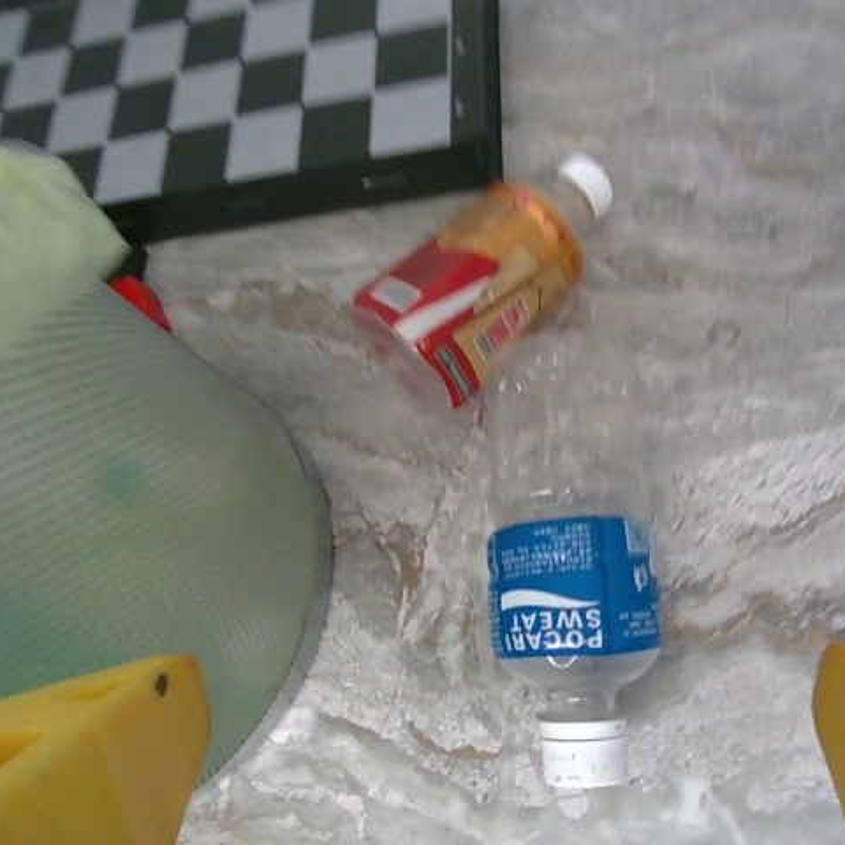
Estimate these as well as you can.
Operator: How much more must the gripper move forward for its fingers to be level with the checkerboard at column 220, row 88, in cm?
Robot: 34.8 cm.
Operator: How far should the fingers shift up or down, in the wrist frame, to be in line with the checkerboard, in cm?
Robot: 7.9 cm up.
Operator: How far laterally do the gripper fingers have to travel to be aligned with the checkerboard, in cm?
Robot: 15.5 cm to the left.
